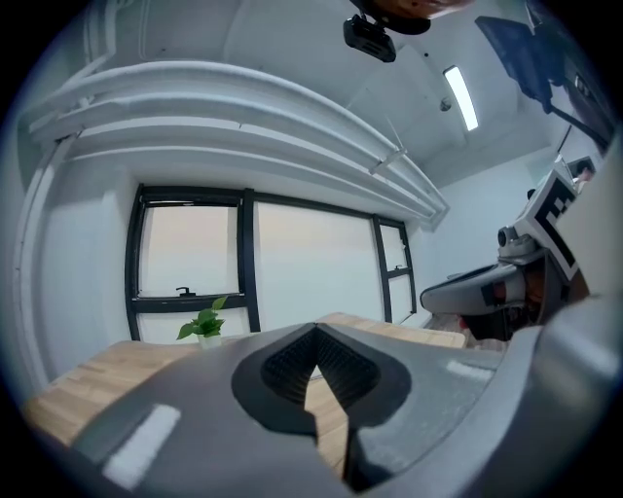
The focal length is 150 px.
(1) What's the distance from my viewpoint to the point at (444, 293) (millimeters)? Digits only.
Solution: 106
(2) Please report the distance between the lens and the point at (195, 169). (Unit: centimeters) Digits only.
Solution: 74.6
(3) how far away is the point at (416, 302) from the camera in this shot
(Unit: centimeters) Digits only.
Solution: 211.2
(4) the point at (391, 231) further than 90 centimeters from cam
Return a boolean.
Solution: true
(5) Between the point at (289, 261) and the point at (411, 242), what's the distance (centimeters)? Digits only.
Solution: 212.2
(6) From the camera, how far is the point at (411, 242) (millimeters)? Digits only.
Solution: 2208
